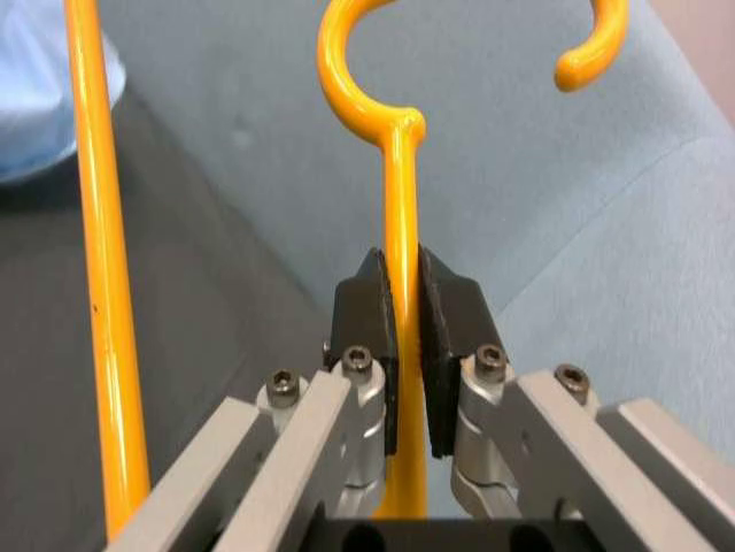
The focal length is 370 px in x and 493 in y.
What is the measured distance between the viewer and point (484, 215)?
1.180 feet

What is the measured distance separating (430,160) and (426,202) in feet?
0.103

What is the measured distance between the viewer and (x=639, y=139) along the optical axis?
0.308 metres

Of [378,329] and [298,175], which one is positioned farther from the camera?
[298,175]

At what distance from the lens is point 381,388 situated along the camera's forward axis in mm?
86

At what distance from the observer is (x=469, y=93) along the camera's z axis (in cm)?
33.6

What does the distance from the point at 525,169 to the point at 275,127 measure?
0.256 m

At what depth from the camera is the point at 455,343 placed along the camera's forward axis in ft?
0.310

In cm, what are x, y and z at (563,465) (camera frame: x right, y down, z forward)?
(3.4, 2.4, 6.4)

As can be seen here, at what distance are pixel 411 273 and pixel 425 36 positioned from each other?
26.9 cm

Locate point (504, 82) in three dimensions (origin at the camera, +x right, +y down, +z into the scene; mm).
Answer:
(124, -129, 326)

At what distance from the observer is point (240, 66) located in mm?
395

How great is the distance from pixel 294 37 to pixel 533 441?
376mm

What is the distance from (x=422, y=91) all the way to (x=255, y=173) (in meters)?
0.198

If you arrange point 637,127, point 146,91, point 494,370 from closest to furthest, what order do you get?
1. point 494,370
2. point 637,127
3. point 146,91

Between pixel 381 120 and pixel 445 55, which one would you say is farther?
pixel 445 55

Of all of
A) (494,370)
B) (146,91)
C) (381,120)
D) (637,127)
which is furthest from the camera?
(146,91)

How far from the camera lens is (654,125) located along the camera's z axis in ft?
1.008

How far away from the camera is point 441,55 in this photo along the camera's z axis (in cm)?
33.5

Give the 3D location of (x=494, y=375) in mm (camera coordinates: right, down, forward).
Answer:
(30, 17, 86)

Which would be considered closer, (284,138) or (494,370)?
(494,370)

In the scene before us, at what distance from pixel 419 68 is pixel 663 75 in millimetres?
206

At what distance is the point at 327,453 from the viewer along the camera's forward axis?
0.225 ft
